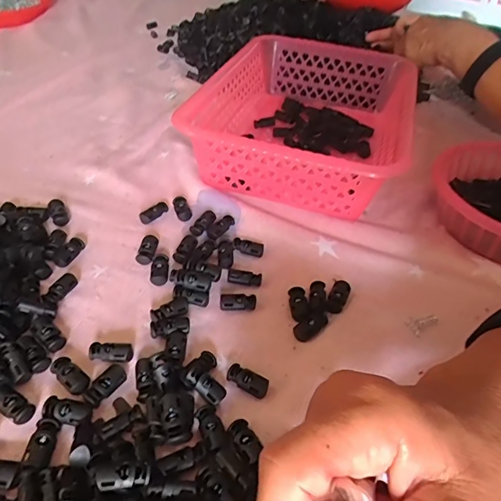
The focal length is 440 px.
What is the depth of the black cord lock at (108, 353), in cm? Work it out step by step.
Opposite edges: (88, 351), (133, 353)
Real span ≈ 3.0 cm
Span in pixels = √((133 − 88)² + (353 − 351)²) = 45 px
Depth = focal length × real span ÷ span in pixels = 440 × 3.0 ÷ 45 = 29.3 cm
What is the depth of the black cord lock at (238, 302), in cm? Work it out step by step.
Opposite edges: (219, 302), (256, 302)
Real span ≈ 2.8 cm
Span in pixels = 256 − 219 = 37 px
Depth = focal length × real span ÷ span in pixels = 440 × 2.8 ÷ 37 = 33.3 cm
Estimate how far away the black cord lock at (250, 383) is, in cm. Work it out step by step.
Opposite edges: (228, 369), (267, 392)
Real span ≈ 3.0 cm
Span in pixels = √((267 − 228)² + (392 − 369)²) = 45 px
Depth = focal length × real span ÷ span in pixels = 440 × 3.0 ÷ 45 = 29.3 cm
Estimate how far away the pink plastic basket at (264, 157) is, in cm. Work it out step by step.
Opposite edges: (171, 122), (415, 122)
Real span ≈ 28.2 cm
Span in pixels = 415 − 171 = 244 px
Depth = focal length × real span ÷ span in pixels = 440 × 28.2 ÷ 244 = 50.9 cm
